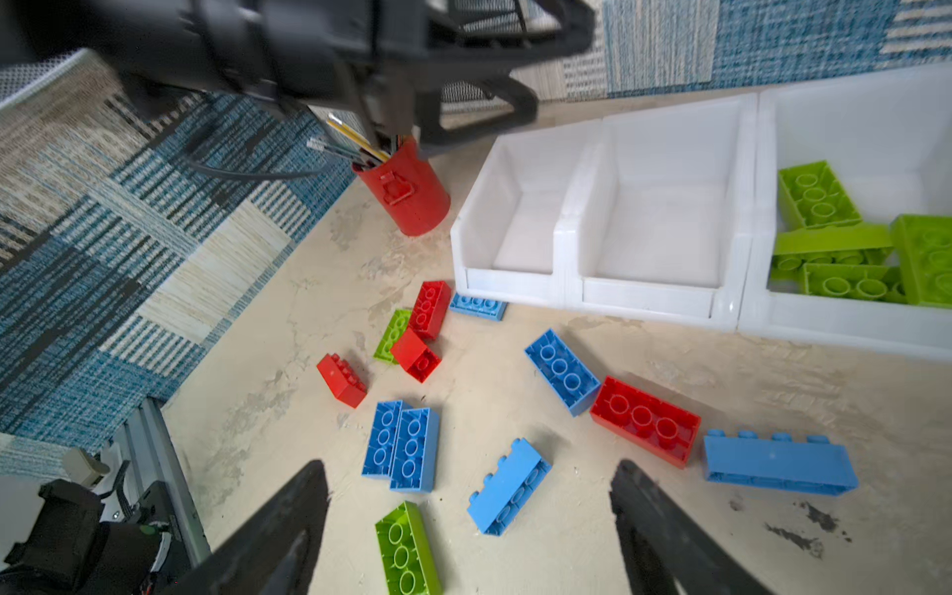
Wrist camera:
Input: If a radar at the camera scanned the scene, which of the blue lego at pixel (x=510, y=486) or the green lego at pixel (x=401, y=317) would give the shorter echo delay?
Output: the blue lego
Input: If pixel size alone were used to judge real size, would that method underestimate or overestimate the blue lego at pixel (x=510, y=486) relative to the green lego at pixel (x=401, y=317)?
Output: overestimate
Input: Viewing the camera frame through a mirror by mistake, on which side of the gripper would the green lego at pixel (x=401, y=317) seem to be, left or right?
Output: right
